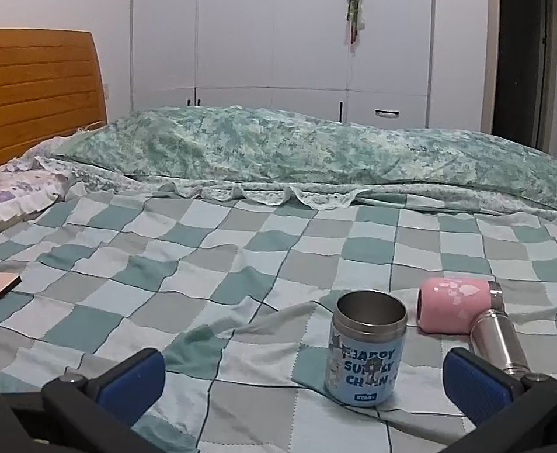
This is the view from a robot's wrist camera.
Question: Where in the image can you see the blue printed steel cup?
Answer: 369,357

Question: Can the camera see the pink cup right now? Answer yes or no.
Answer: yes

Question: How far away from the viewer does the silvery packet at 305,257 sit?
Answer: silvery packet not visible

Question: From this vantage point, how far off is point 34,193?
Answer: 105.8 cm

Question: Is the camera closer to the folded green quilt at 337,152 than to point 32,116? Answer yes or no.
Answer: yes

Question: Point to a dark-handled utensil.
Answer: not in this picture

